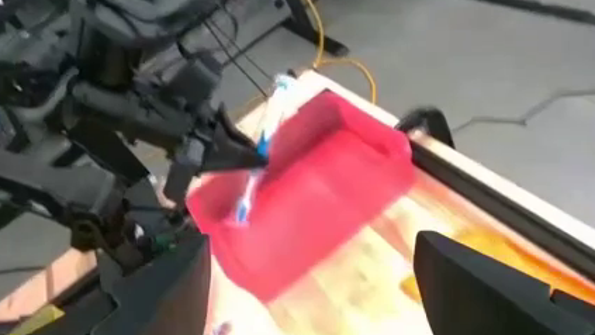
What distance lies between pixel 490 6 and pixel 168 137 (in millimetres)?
2258

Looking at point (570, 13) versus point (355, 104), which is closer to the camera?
point (355, 104)

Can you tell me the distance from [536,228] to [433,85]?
171.2 cm

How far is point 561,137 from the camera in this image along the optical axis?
1571mm

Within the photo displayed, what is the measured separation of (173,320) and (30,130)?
1.121 m

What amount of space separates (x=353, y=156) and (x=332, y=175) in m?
0.038

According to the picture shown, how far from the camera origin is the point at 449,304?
0.295 feet

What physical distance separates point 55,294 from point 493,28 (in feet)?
6.947

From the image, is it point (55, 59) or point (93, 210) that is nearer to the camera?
point (55, 59)

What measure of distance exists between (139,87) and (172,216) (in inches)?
10.82

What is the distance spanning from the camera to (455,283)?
0.286 ft

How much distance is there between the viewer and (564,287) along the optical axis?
39.9 cm

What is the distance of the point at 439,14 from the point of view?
243.2 centimetres

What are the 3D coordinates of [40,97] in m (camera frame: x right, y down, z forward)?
(-0.240, -0.065, 0.412)

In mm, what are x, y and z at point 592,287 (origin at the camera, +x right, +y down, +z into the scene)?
(248, 101, 390)

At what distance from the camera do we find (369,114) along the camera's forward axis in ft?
1.882

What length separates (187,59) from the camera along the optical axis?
0.431 meters

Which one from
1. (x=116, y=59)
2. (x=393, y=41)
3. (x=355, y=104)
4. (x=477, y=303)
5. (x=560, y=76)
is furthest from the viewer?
(x=393, y=41)

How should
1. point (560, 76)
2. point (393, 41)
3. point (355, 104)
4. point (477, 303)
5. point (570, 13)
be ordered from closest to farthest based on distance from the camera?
point (477, 303) < point (355, 104) < point (560, 76) < point (570, 13) < point (393, 41)

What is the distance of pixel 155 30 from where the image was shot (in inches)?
15.87

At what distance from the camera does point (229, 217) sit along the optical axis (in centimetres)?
61.6

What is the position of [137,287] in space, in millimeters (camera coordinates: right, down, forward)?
(-27, 20, 74)

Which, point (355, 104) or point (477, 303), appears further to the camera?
point (355, 104)
